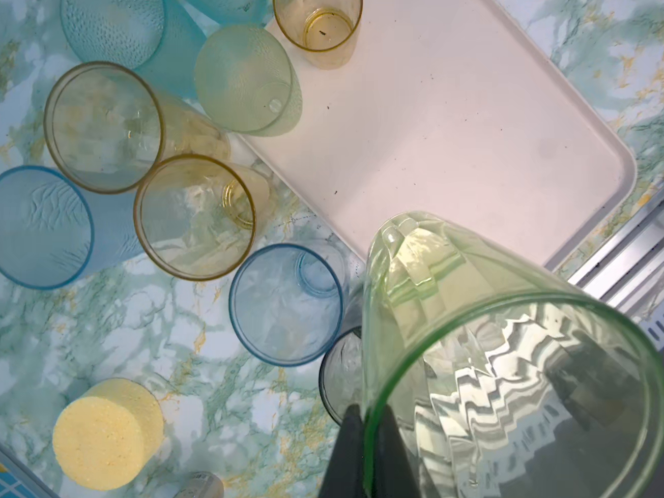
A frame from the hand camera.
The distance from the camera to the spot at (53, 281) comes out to 283 millimeters.
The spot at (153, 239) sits 259 millimeters from the camera.
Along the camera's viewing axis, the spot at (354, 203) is 369 millimeters out.
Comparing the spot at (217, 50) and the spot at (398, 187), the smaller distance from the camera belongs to the spot at (217, 50).
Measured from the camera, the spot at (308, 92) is 356 millimeters away.
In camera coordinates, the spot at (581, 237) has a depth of 337 millimeters.
